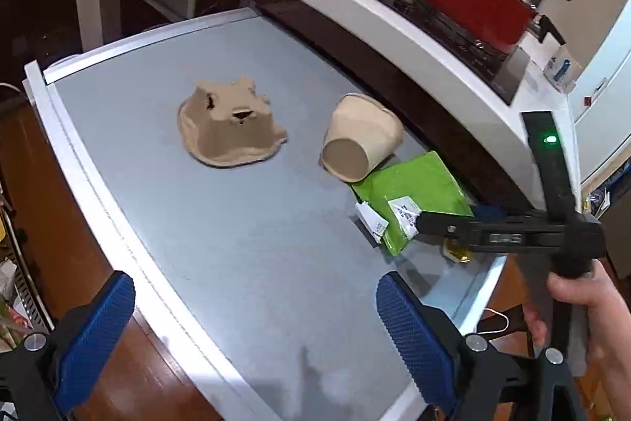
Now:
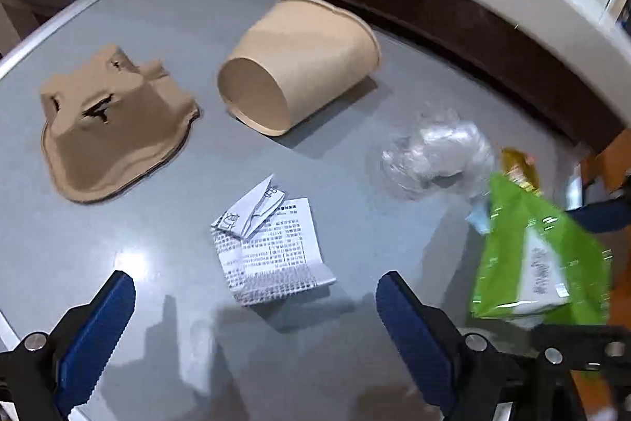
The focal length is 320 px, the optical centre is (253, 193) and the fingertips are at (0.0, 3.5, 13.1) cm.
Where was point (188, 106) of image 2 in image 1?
[282, 134]
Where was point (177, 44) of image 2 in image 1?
[274, 87]
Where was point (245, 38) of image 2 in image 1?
[336, 118]
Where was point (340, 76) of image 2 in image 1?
[383, 154]
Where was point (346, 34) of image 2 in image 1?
[390, 128]
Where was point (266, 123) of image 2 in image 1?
[345, 174]
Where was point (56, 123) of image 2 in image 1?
[212, 111]
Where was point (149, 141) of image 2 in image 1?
[257, 145]
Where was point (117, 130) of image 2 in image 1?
[244, 132]
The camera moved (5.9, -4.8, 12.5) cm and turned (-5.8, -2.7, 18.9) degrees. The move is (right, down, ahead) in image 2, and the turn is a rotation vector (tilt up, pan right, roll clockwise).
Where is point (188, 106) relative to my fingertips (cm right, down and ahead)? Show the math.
Match in image 1: (282, 134)
Lens distortion: small
With the camera's turn undone = (282, 134) rotated by (5.8, 2.7, -18.9) degrees = (271, 91)
Parallax in x = 271 − 188 = 83 px
Pixels from centre = 271 − 253 = 18 px
Depth = (focal length × move right − pixels from centre × move ahead) / parallax = (320 × 5.9 − 18 × 12.5) / 83 = (1888 − 225) / 83 = 1663 / 83 = 20.0 cm
Right of the camera ≈ -4.2 cm
Down from the camera ≈ -5.6 cm
From the fingertips = (right, down, depth) − fingertips = (-4.2, -5.6, 20.0) − (0.0, 3.5, 13.1) = (-4.2, -9.1, 6.9) cm
Would closing now pinch that exact spot? no
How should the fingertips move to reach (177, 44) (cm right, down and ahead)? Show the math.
Match in image 1: (274, 87)
Lens distortion: too large to triangulate
Depth ≈ 23.7 cm
Right of the camera ≈ -6.2 cm
Down from the camera ≈ -12.2 cm
From the fingertips = (right, down, depth) − fingertips = (-6.2, -12.2, 23.7) − (0.0, 3.5, 13.1) = (-6.2, -15.7, 10.6) cm
Would closing now pinch that exact spot? no
